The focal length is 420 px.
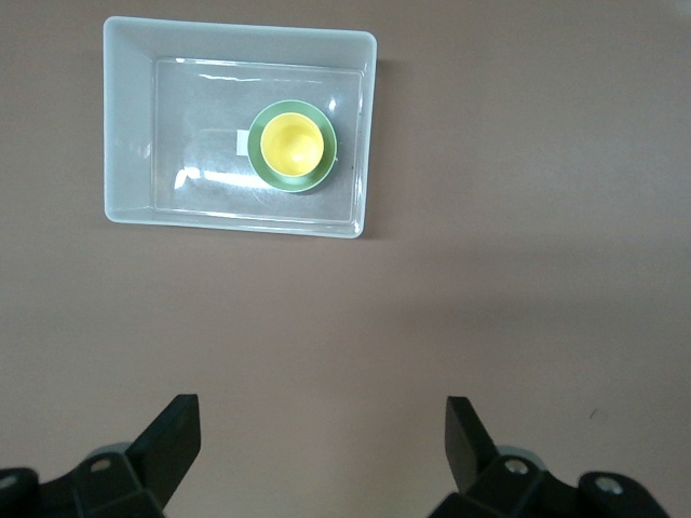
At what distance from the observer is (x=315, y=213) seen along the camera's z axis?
0.606 m

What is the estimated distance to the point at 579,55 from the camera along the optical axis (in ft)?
1.884

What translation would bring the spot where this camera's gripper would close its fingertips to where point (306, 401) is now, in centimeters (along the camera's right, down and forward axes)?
(-5.5, 15.0, 47.6)

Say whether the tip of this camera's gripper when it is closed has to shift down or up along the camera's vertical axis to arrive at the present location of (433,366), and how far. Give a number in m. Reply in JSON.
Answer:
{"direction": "down", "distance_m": 0.093}

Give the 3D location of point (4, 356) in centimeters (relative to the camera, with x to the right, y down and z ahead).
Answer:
(-52.9, 14.3, 63.8)

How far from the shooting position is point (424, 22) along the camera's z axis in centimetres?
57.2

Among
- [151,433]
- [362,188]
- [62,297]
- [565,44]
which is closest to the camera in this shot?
[151,433]

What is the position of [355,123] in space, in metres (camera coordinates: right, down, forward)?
(0.010, -0.198, 0.590)

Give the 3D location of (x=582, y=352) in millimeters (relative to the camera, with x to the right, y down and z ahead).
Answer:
(352, 134, 626)

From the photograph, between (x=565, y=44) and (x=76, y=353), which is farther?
(x=76, y=353)

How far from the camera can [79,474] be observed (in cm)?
10.2

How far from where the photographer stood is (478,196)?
59.9 cm

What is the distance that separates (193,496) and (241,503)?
0.077 meters

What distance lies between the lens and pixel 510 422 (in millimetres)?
641

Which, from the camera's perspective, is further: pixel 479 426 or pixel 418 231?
pixel 418 231

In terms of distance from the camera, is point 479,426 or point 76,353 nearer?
point 479,426

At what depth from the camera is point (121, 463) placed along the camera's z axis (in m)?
0.106

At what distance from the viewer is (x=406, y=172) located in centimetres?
59.7

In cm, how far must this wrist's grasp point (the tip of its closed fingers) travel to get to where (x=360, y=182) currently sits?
44.5

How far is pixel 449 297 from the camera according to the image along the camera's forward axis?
618mm

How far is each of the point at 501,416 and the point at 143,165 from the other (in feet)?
2.110

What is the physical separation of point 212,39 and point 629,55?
0.560 meters

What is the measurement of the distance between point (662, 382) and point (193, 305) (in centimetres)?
71.8

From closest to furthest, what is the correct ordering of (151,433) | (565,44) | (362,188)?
(151,433), (362,188), (565,44)

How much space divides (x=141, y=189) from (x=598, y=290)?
2.216 ft

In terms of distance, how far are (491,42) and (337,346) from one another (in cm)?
48.5

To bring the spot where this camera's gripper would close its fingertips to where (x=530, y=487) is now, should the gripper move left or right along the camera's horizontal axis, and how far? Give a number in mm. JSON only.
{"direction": "right", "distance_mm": 53}
